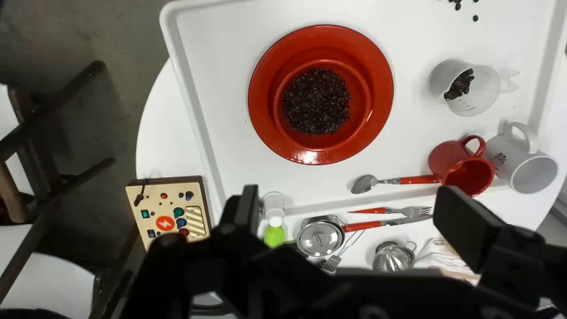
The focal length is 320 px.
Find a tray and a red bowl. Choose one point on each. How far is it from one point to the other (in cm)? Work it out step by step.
Tray: pixel (412, 132), depth: about 64.4 cm
Red bowl: pixel (361, 104), depth: about 57.8 cm
Difference across the image: about 12.5 cm
Depth difference = 64.4 - 57.8 = 6.6 cm
Straight-line distance = sqrt(difference across the image^2 + depth difference^2) = sqrt(12.5^2 + 6.6^2) = 14.1 cm
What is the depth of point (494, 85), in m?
0.571
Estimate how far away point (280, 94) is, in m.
0.561
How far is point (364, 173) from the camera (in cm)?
69.2
